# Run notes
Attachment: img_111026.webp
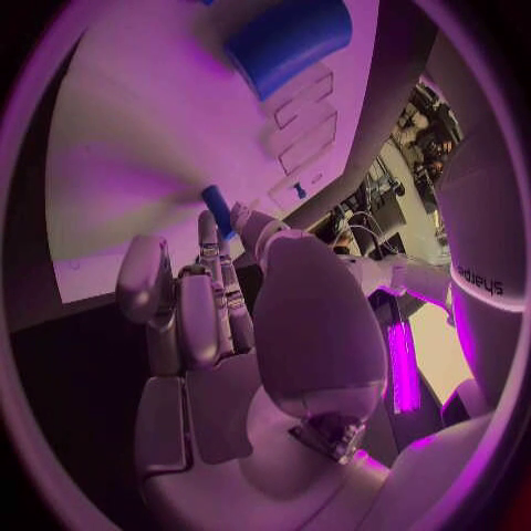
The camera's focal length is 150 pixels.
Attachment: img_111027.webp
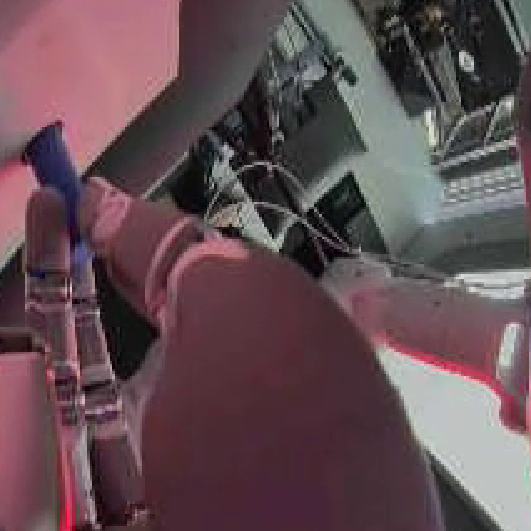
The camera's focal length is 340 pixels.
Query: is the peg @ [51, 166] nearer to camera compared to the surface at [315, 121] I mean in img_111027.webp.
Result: yes
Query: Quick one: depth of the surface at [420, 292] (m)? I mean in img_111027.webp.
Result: 0.48 m
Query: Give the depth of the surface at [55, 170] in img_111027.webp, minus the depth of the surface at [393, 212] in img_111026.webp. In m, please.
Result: -1.09 m
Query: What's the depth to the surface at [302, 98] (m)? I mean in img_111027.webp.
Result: 1.61 m
